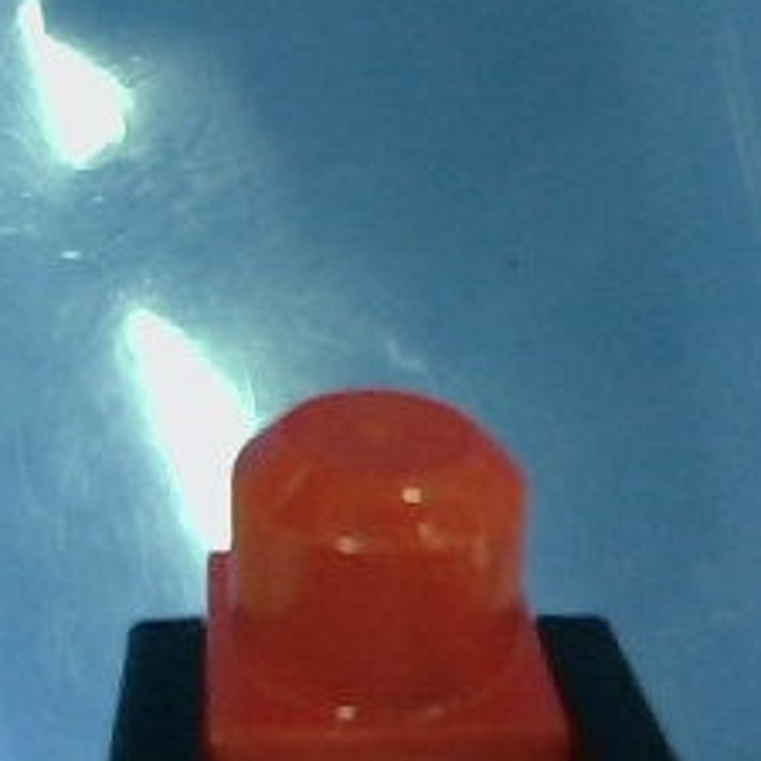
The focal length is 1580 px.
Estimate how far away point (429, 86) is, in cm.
28.8
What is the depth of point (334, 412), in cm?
14.4
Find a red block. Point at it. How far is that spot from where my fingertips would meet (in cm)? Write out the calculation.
Where the fingertips would meet: at (369, 714), depth ≈ 16.0 cm
Red block: at (375, 670), depth ≈ 13.1 cm
Forward = object depth − fingertip depth = 13.1 − 16.0 = -2.9 cm
Right of the fingertips ≈ -0.2 cm
Down from the fingertips ≈ -1.4 cm
Total distance = √(forward² + right² + down²) = √((-2.9)² + (-0.2)² + (-1.4)²) = 3.2 cm
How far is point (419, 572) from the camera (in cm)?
13.0
